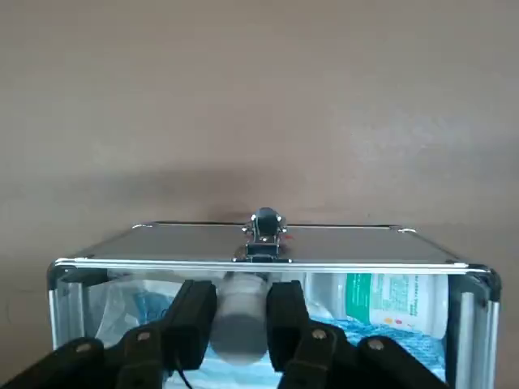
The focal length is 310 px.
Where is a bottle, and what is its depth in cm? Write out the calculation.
Location: (402, 301)
Opposite edges: (313, 301), (448, 306)
Apparent span = √((448 − 313)² + (306 − 301)²) = 135 px
Physical span ≈ 7.6 cm
Depth = focal length × physical span / apparent span = 310 × 7.6 / 135 = 17.5 cm
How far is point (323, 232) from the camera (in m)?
0.251
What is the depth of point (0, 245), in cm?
31.0
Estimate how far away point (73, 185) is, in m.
0.299
